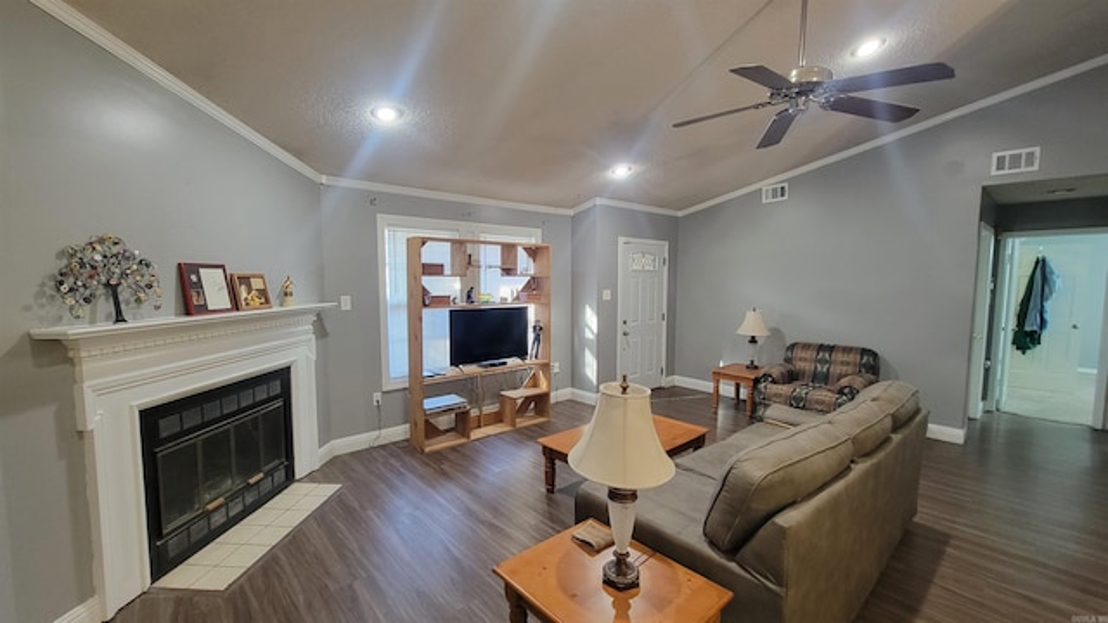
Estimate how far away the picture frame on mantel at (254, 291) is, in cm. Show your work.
Opposite edges: (232, 292), (269, 292)
Real span: about 24.4 cm
Span in the image = 269 - 232 = 37 px
Focal length: about 440 px
Distance = focal length * real span / span in the image = 440 * 24.4 / 37 = 290.2 cm
